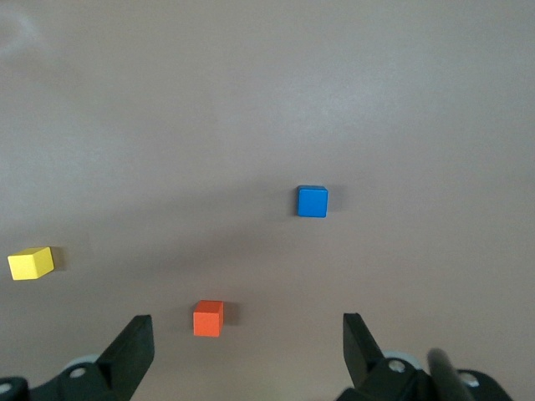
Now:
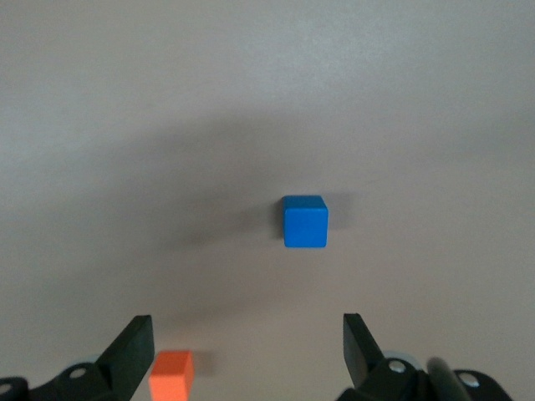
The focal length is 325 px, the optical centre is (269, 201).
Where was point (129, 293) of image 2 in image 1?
[184, 250]
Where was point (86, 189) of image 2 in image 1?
[167, 172]
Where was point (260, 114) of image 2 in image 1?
[286, 129]
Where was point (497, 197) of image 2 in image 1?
[445, 194]
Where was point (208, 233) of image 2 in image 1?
[245, 208]
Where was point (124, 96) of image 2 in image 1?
[202, 113]
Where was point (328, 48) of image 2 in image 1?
[331, 90]
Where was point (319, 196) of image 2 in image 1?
[323, 186]
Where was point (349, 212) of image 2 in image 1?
[343, 199]
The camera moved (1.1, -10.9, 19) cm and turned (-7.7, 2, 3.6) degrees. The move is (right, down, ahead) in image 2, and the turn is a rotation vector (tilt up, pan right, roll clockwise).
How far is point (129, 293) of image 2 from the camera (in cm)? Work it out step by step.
Match in image 1: (184, 250)
Lens distortion: small
Without the rotation = (184, 250) rotated by (7.7, -2, -3.6) degrees = (175, 212)
Shift in y = 212 - 293 = -81 px
Pixels from centre = 212 - 201 = 11 px
Depth = (focal length * move down - pixels from centre * move ahead) / shift = (325 * (-10.9) - 11 * 19) / (-81) = (-3542.5 - 209) / (-81) = -3751.5 / (-81) = 46.3 cm
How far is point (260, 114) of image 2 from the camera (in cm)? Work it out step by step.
Match in image 1: (286, 129)
Lens distortion: small
Without the rotation = (286, 129) rotated by (7.7, -2, -3.6) degrees = (269, 81)
Shift in y = 81 - 114 = -33 px
Pixels from centre = 81 - 201 = -120 px
Depth = (focal length * move down - pixels from centre * move ahead) / shift = (325 * (-10.9) - (-120) * 19) / (-33) = (-3542.5 - (-2280)) / (-33) = -1262.5 / (-33) = 38.3 cm
